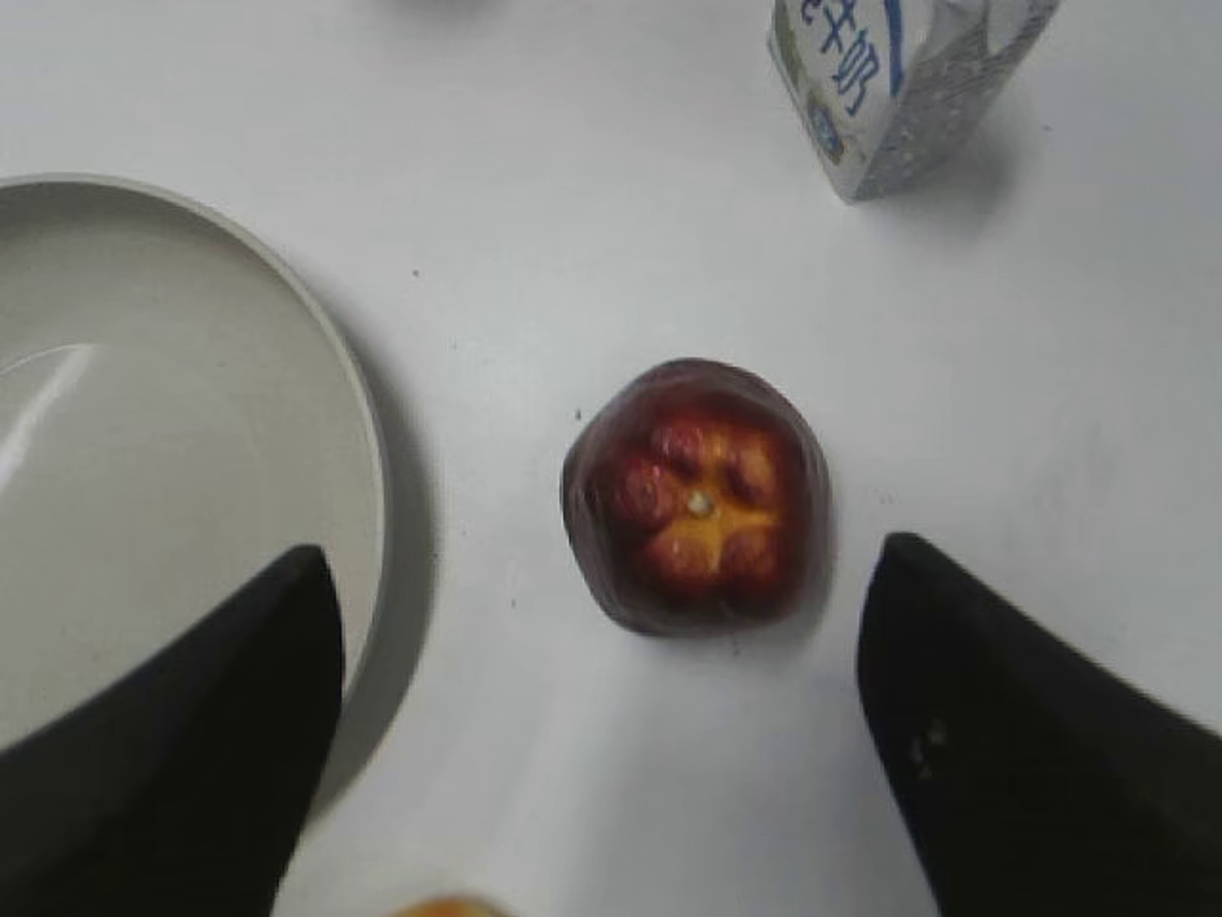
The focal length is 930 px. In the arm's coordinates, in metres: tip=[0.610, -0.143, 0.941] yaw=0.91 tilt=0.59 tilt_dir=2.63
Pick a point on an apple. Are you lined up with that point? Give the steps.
Apple: pixel (701, 497)
Spot straight below the gripper: (638, 599)
Offset right in the image ≈ 0.014 m
Offset up in the image ≈ 0.021 m
Image right, in the arm's axes = (cos(yaw), sin(yaw)) = (cos(0.91), sin(0.91)) = (0.614, 0.790)
Image up, in the arm's axes = (-sin(yaw), cos(yaw)) = (-0.790, 0.614)
Move = offset right * image right + offset up * image up = 0.014 * (0.614, 0.790) + 0.021 * (-0.790, 0.614) = (-0.008, 0.024) m
Target = tip + move = (0.610, -0.143) + (-0.008, 0.024) = (0.602, -0.119) m
Distance to move = sqrt((-0.008)^2 + 0.024^2) = 0.025 m
Lined up (within 0.02 m)? 0.025 >= 0.02, so no
